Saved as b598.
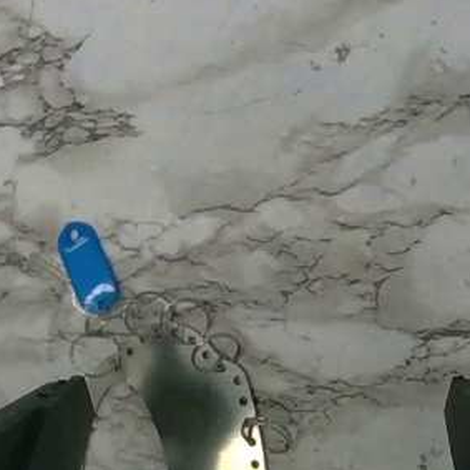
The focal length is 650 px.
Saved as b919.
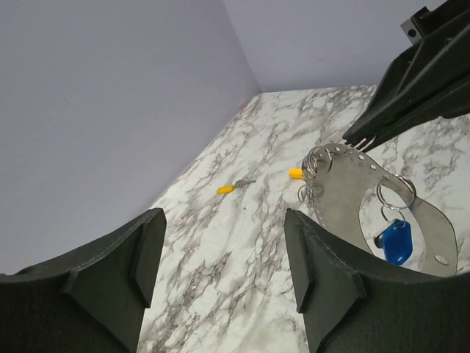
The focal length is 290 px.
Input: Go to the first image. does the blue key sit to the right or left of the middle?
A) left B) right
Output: A
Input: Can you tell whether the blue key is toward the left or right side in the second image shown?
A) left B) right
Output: B
